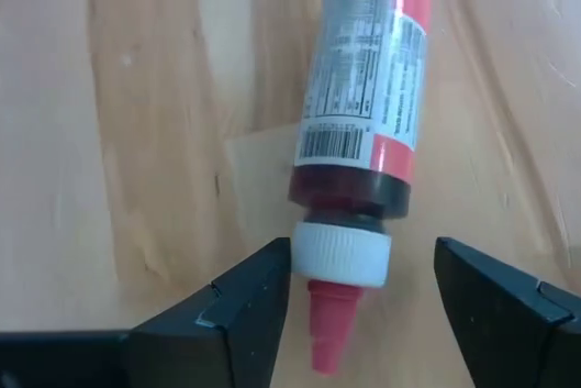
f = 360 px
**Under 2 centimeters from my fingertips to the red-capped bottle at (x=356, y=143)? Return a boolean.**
false

